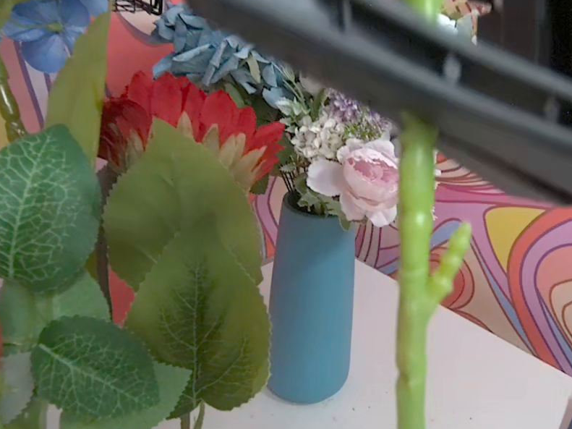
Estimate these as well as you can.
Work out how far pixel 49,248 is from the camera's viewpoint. about 17.6 centimeters
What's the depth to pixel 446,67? about 6.2 centimeters
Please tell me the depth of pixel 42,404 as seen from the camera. about 19.0 centimeters
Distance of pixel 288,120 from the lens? about 39.7 centimeters
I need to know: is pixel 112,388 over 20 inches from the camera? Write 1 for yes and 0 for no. 0
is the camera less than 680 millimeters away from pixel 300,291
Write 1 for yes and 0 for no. 1
